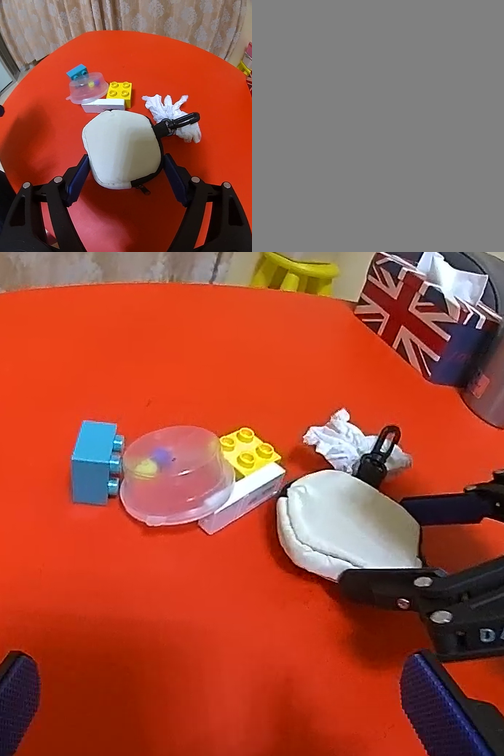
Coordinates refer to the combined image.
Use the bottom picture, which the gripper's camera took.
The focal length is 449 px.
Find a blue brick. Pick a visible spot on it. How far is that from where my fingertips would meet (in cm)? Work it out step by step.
Where the fingertips would meet: at (220, 651), depth ≈ 13.1 cm
Blue brick: at (93, 472), depth ≈ 21.2 cm
Forward = object depth - fingertip depth = 21.2 - 13.1 = 8.1 cm
Right of the fingertips ≈ -6.3 cm
Down from the fingertips ≈ -6.5 cm
Distance = √(forward² + right² + down²) = √(8.1² + (-6.3)² + (-6.5)²) = 12.1 cm
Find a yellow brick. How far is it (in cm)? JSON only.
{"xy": [251, 450], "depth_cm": 25.5}
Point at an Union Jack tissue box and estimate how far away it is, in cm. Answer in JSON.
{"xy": [424, 323], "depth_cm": 41.4}
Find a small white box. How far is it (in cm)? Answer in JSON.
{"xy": [245, 501], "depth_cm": 23.7}
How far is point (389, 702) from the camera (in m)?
0.191
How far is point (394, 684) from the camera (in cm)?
19.7
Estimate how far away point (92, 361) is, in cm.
31.9
